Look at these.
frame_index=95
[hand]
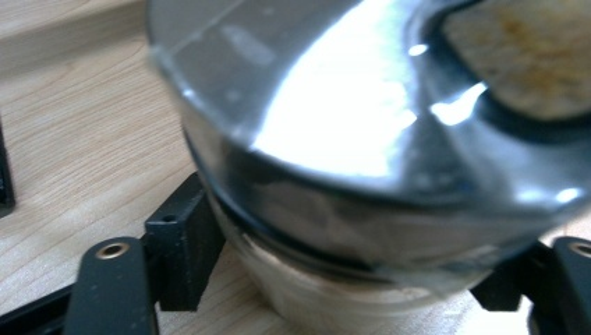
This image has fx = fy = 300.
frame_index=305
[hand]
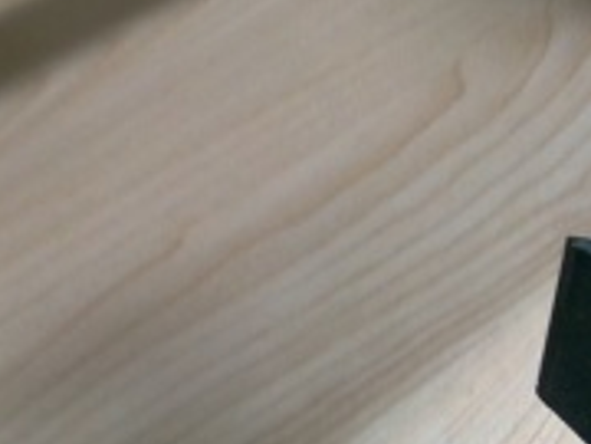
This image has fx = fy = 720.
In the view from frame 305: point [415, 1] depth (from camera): 335 millimeters.
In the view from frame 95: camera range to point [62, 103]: 175 millimeters.
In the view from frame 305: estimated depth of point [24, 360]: 223 millimeters.
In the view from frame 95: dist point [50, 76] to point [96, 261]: 180 millimeters.
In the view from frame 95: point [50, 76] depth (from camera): 185 millimeters.
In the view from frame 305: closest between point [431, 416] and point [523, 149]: Point [431, 416].
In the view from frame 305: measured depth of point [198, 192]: 266 millimeters.
